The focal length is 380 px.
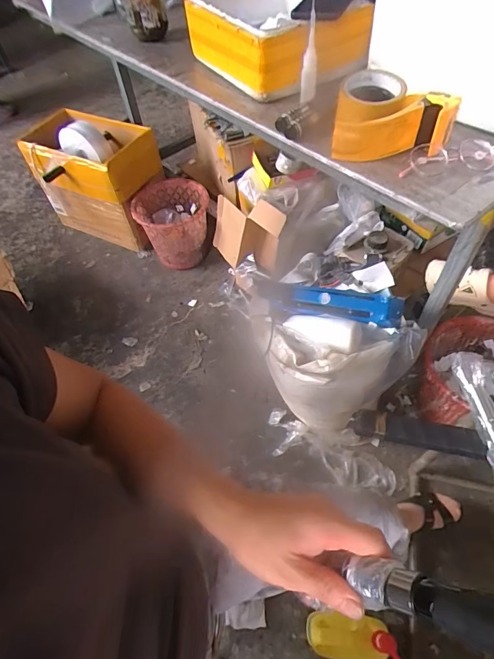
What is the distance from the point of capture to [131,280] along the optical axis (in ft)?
4.977

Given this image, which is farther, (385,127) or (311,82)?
(311,82)

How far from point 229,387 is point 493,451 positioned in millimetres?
782

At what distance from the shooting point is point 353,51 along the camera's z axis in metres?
0.628

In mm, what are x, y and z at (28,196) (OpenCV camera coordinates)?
(-1048, -639, 1841)

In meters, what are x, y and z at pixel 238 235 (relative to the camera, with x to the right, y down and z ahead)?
(-0.029, -0.312, 1.274)

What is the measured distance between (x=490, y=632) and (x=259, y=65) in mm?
697

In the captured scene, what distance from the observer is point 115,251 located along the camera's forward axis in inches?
63.47

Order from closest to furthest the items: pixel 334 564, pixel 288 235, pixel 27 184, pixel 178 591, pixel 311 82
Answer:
1. pixel 334 564
2. pixel 178 591
3. pixel 311 82
4. pixel 288 235
5. pixel 27 184

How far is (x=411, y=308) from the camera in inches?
50.93

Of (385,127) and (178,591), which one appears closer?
(178,591)

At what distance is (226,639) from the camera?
871 mm

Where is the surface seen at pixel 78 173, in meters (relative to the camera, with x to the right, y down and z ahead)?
(-0.602, -0.555, 1.367)

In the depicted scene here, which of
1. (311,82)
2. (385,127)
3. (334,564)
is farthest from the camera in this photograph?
(311,82)

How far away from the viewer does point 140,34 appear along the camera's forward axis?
2.832 feet

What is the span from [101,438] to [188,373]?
90.4cm

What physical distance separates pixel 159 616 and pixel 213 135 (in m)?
1.299

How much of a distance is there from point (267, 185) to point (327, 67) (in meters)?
0.607

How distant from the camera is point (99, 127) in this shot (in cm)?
146.1

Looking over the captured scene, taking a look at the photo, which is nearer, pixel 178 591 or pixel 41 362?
pixel 41 362

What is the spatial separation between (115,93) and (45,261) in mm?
1388

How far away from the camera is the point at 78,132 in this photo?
135.9 cm

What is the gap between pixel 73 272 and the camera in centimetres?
157.9
